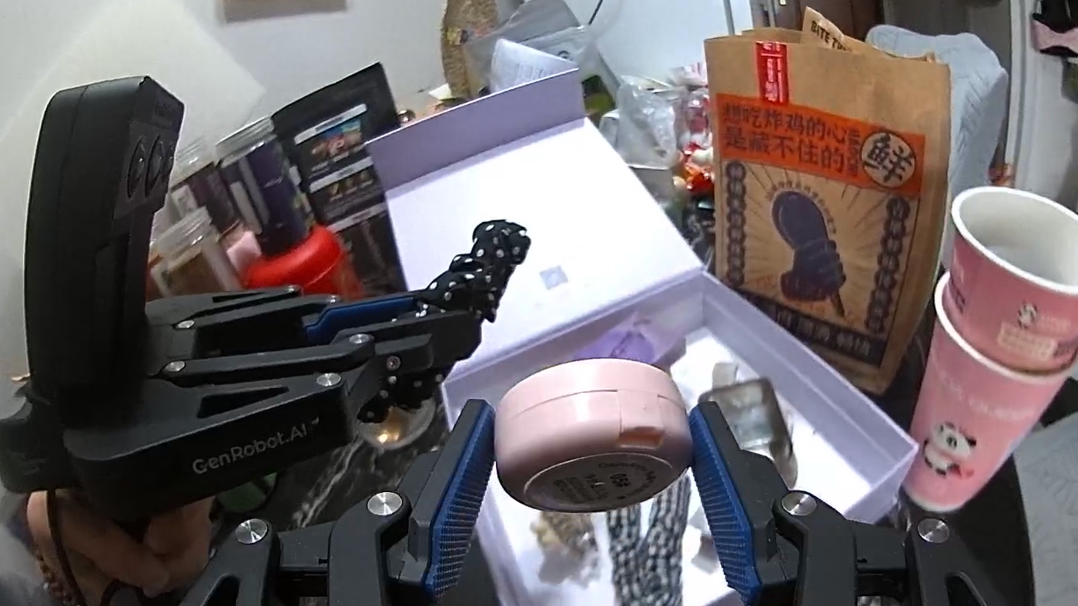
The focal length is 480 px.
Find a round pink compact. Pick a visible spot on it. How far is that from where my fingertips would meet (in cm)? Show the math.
Where the fingertips would meet: at (597, 416), depth ≈ 12.9 cm
Round pink compact: at (590, 433), depth ≈ 9.4 cm
Forward = object depth - fingertip depth = 9.4 - 12.9 = -3.5 cm
Right of the fingertips ≈ -0.2 cm
Down from the fingertips ≈ -0.6 cm
Distance = √(forward² + right² + down²) = √((-3.5)² + (-0.2)² + (-0.6)²) = 3.6 cm
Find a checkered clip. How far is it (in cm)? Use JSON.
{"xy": [647, 538], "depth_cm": 22.5}
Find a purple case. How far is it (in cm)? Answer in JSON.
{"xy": [640, 346], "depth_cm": 31.2}
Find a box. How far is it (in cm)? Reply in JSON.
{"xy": [879, 446], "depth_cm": 22.4}
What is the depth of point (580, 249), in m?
0.380
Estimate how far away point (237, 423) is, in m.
0.084
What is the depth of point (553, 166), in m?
0.435
